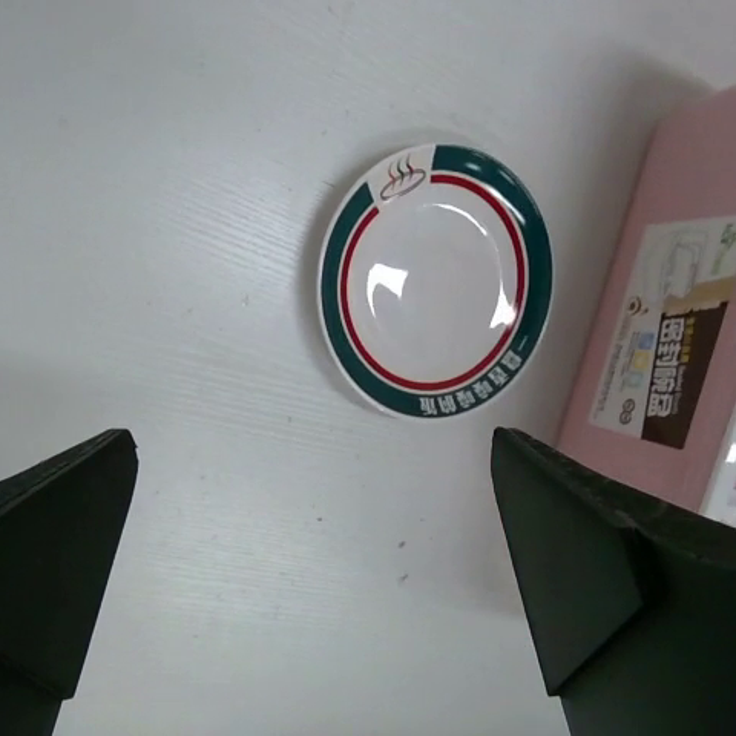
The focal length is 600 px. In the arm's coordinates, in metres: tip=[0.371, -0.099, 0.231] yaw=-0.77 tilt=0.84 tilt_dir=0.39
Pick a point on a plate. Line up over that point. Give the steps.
Plate: at (436, 275)
Where the gripper would land: (170, 358)
Gap right in the image ≈ 0.175 m
Gap up in the image ≈ 0.047 m
Image right, in the arm's axes = (cos(yaw), sin(yaw)) = (cos(-0.77), sin(-0.77)) = (0.718, -0.696)
Image up, in the arm's axes = (-sin(yaw), cos(yaw)) = (0.696, 0.718)
Move = gap right * image right + gap up * image up = 0.175 * (0.718, -0.696) + 0.047 * (0.696, 0.718) = (0.158, -0.088) m
New position = tip + move = (0.371, -0.099) + (0.158, -0.088) = (0.529, -0.187) m
Length of the move = sqrt(0.158^2 + (-0.088)^2) = 0.181 m
Lined up already (within 0.02 m)? 0.181 >= 0.02, so no
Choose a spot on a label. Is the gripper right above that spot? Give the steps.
Label: at (687, 264)
Where the gripper would land: (170, 358)
Gap right in the image ≈ 0.324 m
Gap up in the image ≈ 0.054 m
Image right, in the arm's axes = (cos(yaw), sin(yaw)) = (cos(-0.77), sin(-0.77)) = (0.718, -0.696)
Image up, in the arm's axes = (-sin(yaw), cos(yaw)) = (0.696, 0.718)
Move = gap right * image right + gap up * image up = 0.324 * (0.718, -0.696) + 0.054 * (0.696, 0.718) = (0.270, -0.187) m
New position = tip + move = (0.371, -0.099) + (0.270, -0.187) = (0.641, -0.286) m
Length of the move = sqrt(0.270^2 + (-0.187)^2) = 0.328 m
Lined up (within 0.02 m)? 0.328 >= 0.02, so no
